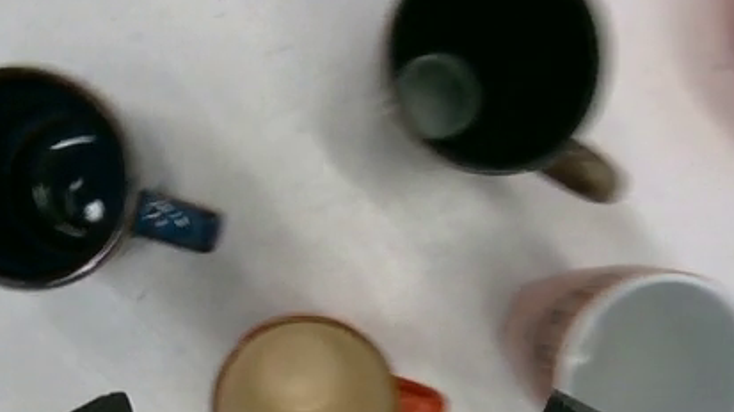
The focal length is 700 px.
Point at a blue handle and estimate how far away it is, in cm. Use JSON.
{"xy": [171, 221], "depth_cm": 21.1}
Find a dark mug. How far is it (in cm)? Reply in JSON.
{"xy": [491, 43], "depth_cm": 25.0}
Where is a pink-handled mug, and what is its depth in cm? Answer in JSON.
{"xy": [649, 345], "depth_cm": 23.5}
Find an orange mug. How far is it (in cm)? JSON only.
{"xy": [310, 402], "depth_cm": 26.9}
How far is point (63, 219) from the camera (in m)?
0.265
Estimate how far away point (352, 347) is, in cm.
24.4
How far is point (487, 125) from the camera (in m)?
0.255
